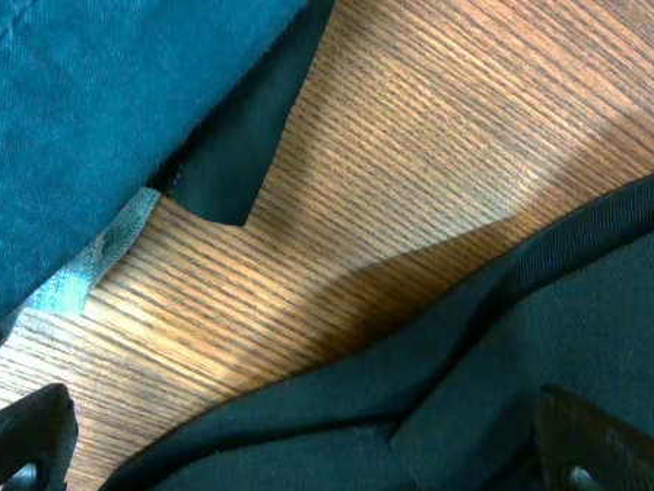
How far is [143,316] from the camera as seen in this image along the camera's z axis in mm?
122

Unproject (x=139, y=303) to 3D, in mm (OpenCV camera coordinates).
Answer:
(-49, 15, 120)

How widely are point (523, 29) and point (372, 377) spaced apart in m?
0.10

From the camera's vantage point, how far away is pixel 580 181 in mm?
138

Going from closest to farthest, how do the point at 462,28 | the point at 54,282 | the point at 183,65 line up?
the point at 183,65 → the point at 54,282 → the point at 462,28

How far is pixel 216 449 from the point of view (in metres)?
0.13

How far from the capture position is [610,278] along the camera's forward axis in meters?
0.14

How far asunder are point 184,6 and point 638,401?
0.498ft

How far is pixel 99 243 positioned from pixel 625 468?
0.332ft

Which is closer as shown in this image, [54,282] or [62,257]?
[62,257]

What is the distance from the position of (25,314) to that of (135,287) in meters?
0.03

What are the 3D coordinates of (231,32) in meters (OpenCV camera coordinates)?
(-0.014, -0.031, 0.068)

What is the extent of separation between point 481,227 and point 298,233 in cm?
5.2

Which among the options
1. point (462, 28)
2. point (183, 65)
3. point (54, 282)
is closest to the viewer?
point (183, 65)

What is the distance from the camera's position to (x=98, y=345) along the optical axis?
121 millimetres

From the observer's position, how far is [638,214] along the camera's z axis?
0.447ft

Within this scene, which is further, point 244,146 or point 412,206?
point 412,206

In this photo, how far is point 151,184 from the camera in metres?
0.08

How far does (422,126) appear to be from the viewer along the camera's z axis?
0.12 metres

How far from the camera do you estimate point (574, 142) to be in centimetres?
13.4

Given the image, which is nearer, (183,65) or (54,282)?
(183,65)

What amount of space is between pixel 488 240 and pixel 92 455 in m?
0.13

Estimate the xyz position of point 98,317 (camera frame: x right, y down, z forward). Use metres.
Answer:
(-0.059, 0.019, 0.119)
